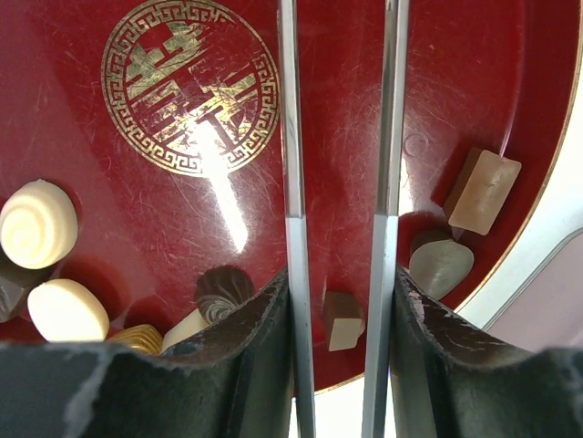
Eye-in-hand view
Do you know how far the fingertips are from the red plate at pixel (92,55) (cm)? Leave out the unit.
12.6
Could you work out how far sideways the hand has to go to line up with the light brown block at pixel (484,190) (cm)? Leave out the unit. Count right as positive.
6.2
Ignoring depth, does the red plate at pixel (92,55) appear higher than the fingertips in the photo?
yes
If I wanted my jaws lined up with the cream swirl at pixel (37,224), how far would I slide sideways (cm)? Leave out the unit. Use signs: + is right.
-12.5
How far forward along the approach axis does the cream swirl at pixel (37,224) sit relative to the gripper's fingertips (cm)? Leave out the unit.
2.1
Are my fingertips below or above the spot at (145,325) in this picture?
above
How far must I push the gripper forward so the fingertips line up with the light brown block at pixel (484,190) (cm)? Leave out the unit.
4.0
